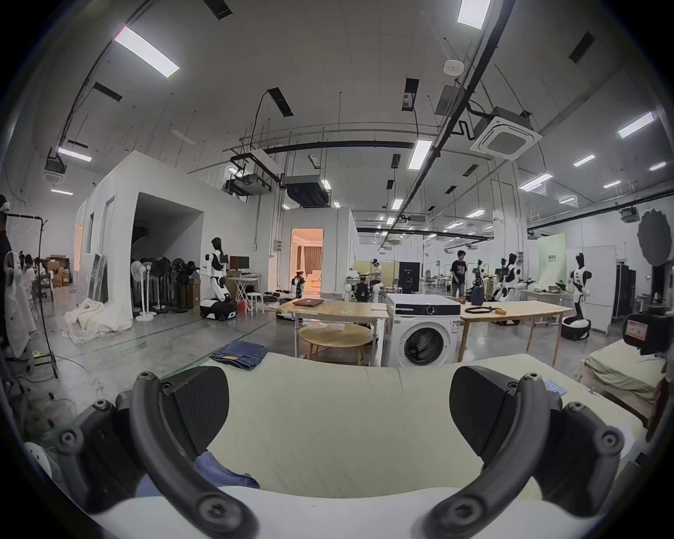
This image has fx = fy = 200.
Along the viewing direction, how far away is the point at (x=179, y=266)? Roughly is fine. 3.7 m.
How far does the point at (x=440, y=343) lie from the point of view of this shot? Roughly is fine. Roughly 1.5 m from the viewpoint.
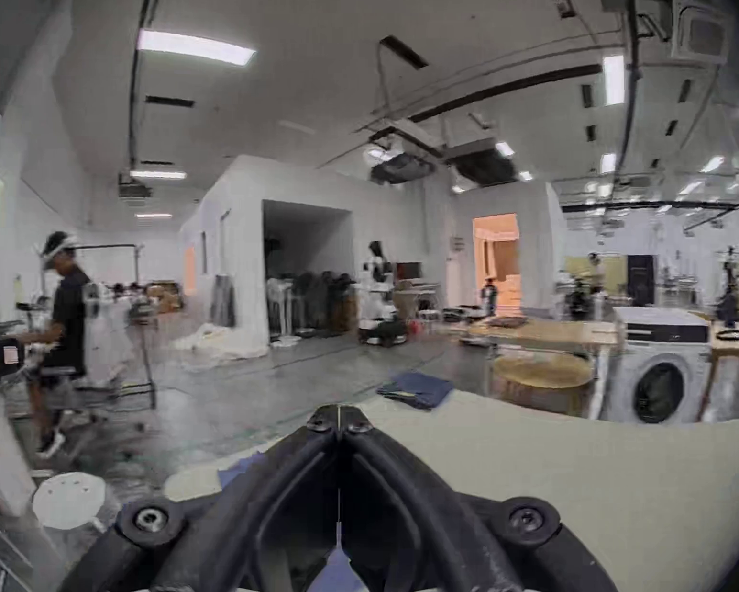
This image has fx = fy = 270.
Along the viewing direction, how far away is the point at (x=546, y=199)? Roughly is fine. 5.0 m.
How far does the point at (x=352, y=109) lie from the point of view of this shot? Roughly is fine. Roughly 5.8 m from the viewpoint.
